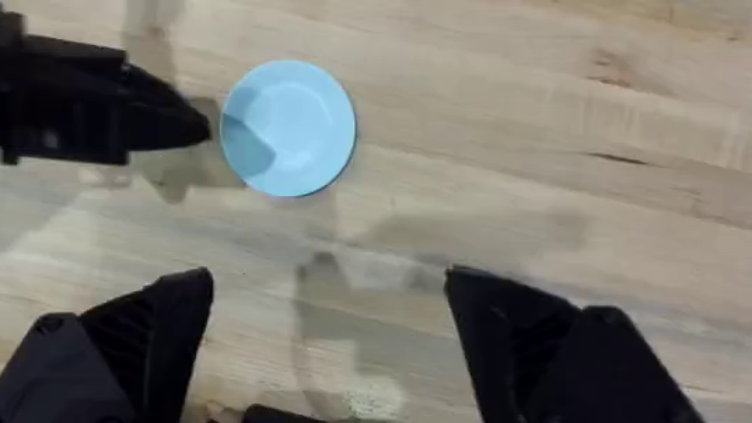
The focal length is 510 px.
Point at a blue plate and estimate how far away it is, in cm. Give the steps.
Pixel: (287, 126)
Edge pixels: (219, 128), (356, 128)
Size in pixels = 356 − 219 = 137 px
True size ≈ 11.6 cm
Distance from the camera = focal length × true size ÷ size in pixels = 510 × 11.6 ÷ 137 = 43.2 cm
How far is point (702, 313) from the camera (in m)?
0.425
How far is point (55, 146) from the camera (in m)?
0.249
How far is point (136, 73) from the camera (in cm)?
29.8
